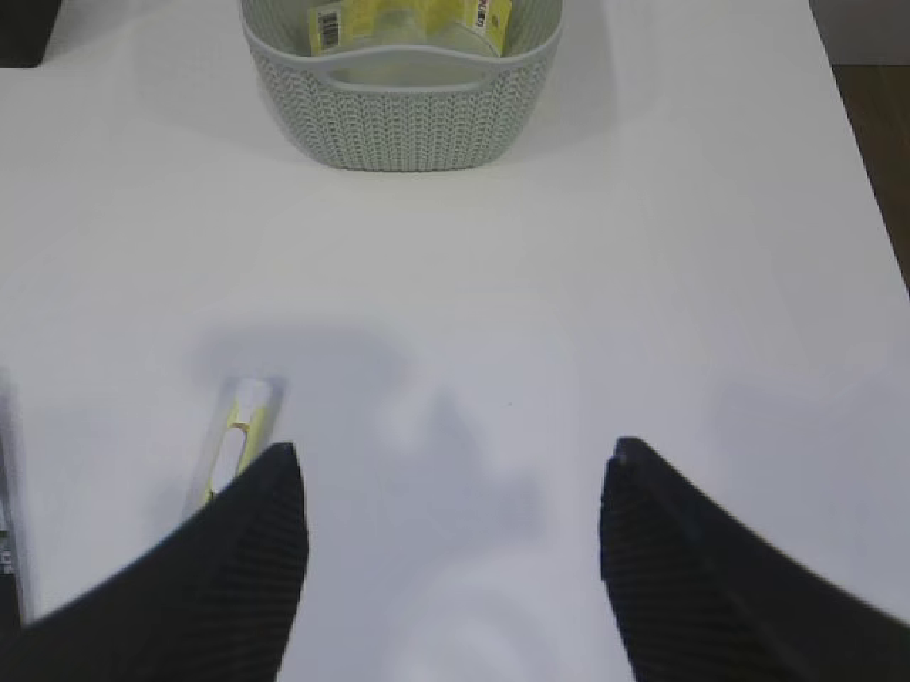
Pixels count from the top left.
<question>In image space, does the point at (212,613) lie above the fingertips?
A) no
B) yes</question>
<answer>A) no</answer>
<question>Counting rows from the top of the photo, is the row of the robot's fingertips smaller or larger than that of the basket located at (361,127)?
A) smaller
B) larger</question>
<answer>B) larger</answer>
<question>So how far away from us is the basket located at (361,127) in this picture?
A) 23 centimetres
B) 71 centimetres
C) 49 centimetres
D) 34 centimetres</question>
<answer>D) 34 centimetres</answer>
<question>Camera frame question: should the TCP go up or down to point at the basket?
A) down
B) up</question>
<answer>B) up</answer>
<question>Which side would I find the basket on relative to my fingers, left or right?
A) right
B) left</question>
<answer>B) left</answer>
